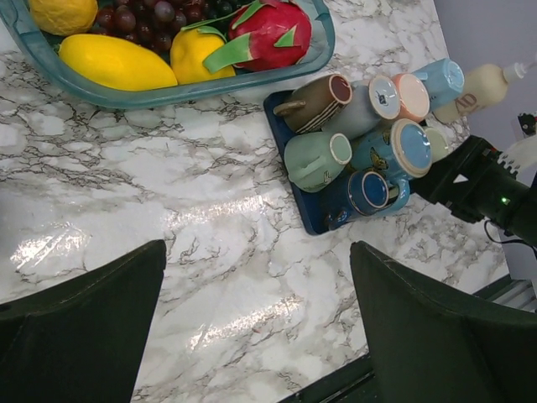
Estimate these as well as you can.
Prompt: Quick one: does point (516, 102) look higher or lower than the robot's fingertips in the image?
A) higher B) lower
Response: A) higher

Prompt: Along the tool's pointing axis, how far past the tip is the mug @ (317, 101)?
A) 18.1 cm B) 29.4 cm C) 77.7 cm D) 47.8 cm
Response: B) 29.4 cm

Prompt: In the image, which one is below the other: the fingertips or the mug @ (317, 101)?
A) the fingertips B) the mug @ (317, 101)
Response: A) the fingertips

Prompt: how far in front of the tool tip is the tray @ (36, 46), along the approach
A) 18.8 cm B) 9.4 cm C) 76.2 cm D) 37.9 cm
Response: A) 18.8 cm

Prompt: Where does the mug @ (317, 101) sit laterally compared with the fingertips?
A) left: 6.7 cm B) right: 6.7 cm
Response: B) right: 6.7 cm

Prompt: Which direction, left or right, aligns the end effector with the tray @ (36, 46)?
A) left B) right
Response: A) left

